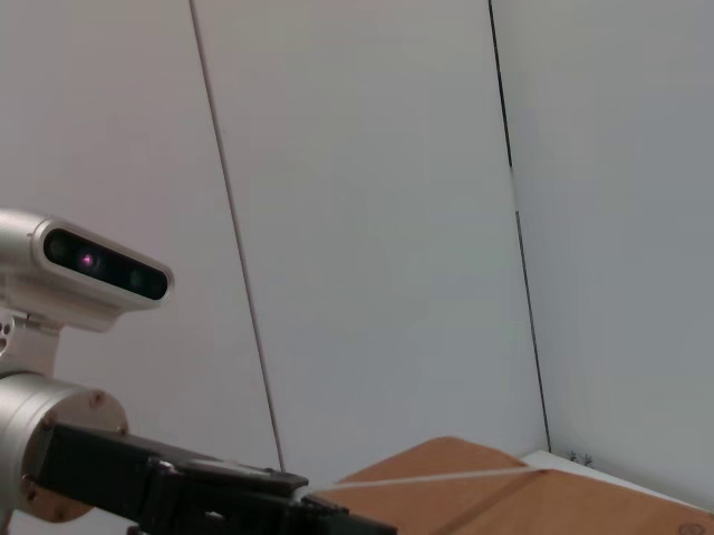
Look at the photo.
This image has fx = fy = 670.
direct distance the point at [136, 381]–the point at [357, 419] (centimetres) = 27.1
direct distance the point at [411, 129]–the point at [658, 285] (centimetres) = 34.7
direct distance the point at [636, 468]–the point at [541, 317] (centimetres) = 22.7
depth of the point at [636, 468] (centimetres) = 87.9
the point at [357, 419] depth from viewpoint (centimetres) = 81.7
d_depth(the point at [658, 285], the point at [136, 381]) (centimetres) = 12.7
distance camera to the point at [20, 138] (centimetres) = 60.6
